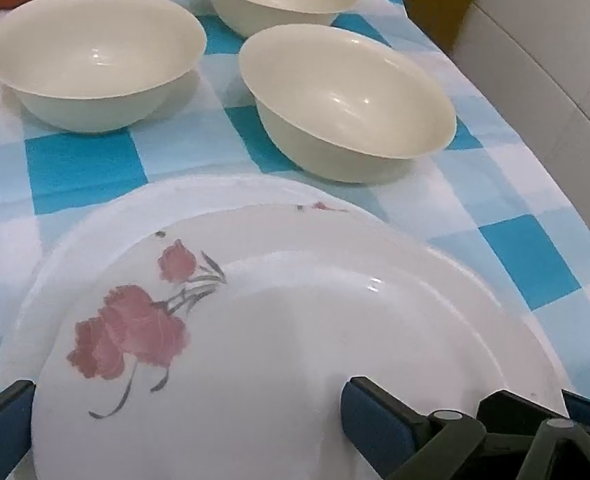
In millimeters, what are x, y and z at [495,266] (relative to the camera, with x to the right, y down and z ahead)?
(107, 13, 263)

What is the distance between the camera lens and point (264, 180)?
207mm

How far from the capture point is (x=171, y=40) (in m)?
0.264

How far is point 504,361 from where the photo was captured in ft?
0.573

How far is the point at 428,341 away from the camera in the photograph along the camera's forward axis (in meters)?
0.179

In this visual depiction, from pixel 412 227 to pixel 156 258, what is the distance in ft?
0.468

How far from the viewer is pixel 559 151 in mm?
538

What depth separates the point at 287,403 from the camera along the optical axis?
0.158 metres

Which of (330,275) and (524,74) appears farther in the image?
(524,74)

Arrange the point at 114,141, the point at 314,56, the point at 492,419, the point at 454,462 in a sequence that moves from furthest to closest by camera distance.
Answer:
the point at 314,56 → the point at 114,141 → the point at 492,419 → the point at 454,462

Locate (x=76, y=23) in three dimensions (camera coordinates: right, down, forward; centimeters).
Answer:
(-11.9, -12.6, 25.9)

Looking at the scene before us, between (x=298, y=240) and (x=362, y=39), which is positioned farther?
(x=362, y=39)

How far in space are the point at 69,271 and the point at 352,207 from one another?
0.350ft

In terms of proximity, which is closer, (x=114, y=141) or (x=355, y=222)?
(x=355, y=222)

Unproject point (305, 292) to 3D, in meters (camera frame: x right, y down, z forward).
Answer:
(0.004, 0.018, 0.181)

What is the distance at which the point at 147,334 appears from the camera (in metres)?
0.155

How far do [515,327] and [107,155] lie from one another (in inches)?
7.80

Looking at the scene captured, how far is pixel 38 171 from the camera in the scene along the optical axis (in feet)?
0.735

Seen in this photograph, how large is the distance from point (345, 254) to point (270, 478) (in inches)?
3.27

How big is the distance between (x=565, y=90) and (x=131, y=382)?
0.549m

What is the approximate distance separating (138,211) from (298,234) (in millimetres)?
58

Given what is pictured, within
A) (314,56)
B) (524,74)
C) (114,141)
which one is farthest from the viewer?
(524,74)

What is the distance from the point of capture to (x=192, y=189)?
192 mm
